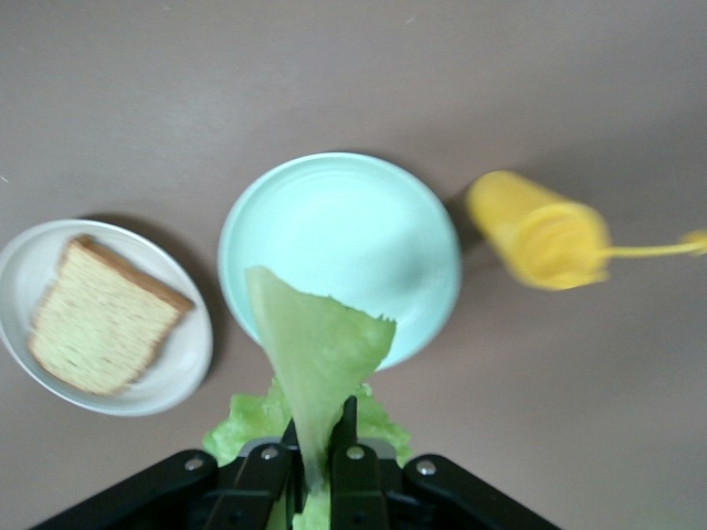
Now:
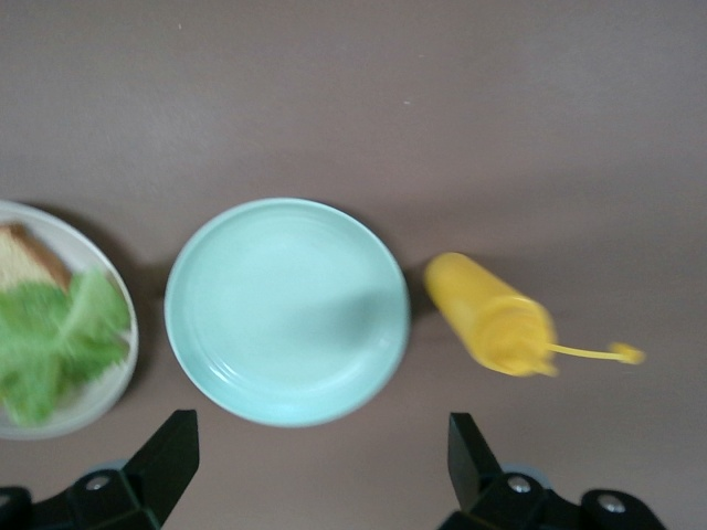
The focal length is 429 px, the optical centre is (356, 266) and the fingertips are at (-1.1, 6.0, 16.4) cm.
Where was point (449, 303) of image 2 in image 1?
[491, 226]
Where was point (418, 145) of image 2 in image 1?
[431, 64]
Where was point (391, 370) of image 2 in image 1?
[451, 304]
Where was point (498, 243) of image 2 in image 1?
[541, 150]
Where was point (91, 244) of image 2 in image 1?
[146, 241]
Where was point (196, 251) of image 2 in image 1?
[237, 227]
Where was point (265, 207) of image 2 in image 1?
[290, 168]
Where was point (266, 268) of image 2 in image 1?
[307, 229]
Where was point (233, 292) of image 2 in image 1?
[282, 258]
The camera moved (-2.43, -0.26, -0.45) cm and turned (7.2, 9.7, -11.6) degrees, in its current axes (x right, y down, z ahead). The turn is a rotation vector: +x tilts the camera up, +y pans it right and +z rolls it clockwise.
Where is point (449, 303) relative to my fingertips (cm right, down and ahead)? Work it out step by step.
In image 1: (491, 226)
Lens distortion: small
Corrected for the turn = (491, 226) rotated by (-7.2, -9.7, 11.6) degrees = (415, 300)
Disparity in x = 415 − 449 = -34 px
Pixels from centre = 415 − 356 = 59 px
Depth = (focal length × move right − pixels from centre × move ahead) / disparity = (429 × (-2.43) − 59 × (-0.45)) / (-34) = (-1042.47 − (-26.55)) / (-34) = -1015.92 / (-34) = 29.9 cm
Right of the camera = (x − centre x) × depth / focal length = (449 − 356) × 29.9 / 429 = 6.5 cm
Down from the camera = (y − centre y) × depth / focal length = (303 − 266) × 29.9 / 429 = 2.6 cm
Offset = (right, down, depth) − fingertips = (6.5, 2.6, 29.9) − (-1.1, 6.0, 16.4) = (7.6, -3.4, 13.5) cm
Between the fingers? no
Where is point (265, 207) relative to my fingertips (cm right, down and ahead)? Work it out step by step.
In image 1: (290, 168)
Lens distortion: small
Corrected for the turn = (290, 168) rotated by (-7.2, -9.7, 11.6) degrees = (232, 202)
Disparity in x = 232 − 265 = -33 px
Pixels from centre = 232 − 356 = -124 px
Depth = (focal length × move right − pixels from centre × move ahead) / disparity = (429 × (-2.43) − (-124) × (-0.45)) / (-33) = (-1042.47 − 55.8) / (-33) = -1098.27 / (-33) = 33.3 cm
Right of the camera = (x − centre x) × depth / focal length = (265 − 356) × 33.3 / 429 = -7.1 cm
Down from the camera = (y − centre y) × depth / focal length = (207 − 266) × 33.3 / 429 = -4.6 cm
Offset = (right, down, depth) − fingertips = (-7.1, -4.6, 33.3) − (-1.1, 6.0, 16.4) = (-6.0, -10.6, 16.9) cm
Between the fingers? no
